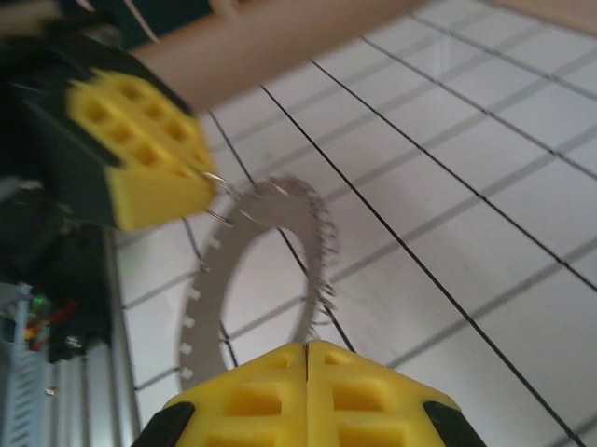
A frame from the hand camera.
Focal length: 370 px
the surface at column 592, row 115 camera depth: 16.4 inches
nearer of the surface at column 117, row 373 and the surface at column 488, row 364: the surface at column 488, row 364
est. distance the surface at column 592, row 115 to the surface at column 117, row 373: 23.2 inches
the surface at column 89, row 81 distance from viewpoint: 5.5 inches
